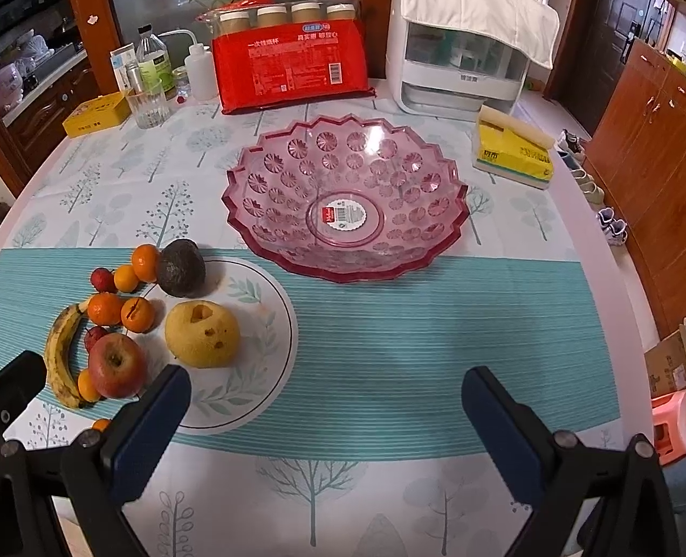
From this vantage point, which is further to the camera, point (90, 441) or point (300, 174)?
point (300, 174)

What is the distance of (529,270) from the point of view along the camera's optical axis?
14.98 inches

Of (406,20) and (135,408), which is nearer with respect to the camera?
(135,408)

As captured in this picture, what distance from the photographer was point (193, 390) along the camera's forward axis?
0.29 m

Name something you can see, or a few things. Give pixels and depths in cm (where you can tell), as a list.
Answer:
- yellow tissue pack [513,150]: 43.8 cm
- empty pink glass bowl [345,197]

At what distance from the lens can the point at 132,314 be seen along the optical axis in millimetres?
292

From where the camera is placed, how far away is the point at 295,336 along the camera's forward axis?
32.5cm

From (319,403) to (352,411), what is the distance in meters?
0.03

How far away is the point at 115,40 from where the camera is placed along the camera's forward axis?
1.659 ft

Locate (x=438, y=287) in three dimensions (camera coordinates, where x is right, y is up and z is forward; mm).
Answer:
(109, -11, 363)

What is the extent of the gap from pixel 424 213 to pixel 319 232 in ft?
0.42

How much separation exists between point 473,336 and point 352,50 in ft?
1.75

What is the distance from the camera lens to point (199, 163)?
46.8cm

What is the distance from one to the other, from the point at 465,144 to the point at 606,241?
0.987 ft

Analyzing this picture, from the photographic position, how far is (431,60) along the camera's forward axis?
454 mm

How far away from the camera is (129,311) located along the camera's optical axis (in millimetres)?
292

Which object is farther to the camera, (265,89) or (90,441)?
(265,89)

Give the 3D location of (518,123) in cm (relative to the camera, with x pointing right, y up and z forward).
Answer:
(28.5, 24.5, 43.1)
